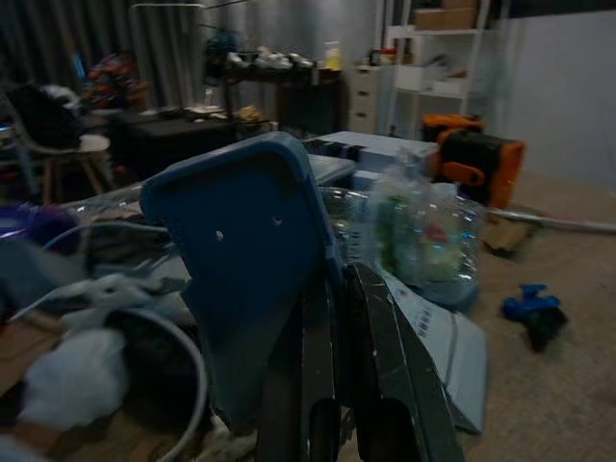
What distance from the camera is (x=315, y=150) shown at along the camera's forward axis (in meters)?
0.574

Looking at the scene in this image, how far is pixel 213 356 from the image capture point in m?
0.120

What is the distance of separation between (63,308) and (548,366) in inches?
11.83

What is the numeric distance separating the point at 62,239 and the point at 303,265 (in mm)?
291

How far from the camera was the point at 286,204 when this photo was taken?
108 millimetres

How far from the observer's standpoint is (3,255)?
280mm

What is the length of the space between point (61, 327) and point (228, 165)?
17.7cm

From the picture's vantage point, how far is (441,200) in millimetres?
316

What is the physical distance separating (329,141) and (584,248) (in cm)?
34.3

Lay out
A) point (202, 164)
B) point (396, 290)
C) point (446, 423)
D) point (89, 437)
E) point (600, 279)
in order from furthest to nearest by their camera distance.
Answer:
point (600, 279)
point (396, 290)
point (89, 437)
point (202, 164)
point (446, 423)

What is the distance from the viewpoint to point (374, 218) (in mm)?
303

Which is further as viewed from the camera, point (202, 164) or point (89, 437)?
point (89, 437)

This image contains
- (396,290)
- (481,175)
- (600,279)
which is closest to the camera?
(396,290)

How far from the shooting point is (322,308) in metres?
0.087

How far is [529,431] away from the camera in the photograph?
0.209 metres

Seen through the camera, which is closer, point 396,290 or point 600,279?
point 396,290

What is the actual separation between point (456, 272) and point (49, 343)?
27.1 cm

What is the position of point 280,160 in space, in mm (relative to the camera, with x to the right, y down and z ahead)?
(-9, -18, 104)

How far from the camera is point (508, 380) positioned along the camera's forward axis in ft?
0.790

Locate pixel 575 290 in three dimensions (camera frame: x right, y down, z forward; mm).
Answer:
(217, 51, 325)

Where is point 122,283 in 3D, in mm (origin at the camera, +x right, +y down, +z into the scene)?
(-113, 33, 234)

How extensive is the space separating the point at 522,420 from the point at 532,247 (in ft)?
0.731
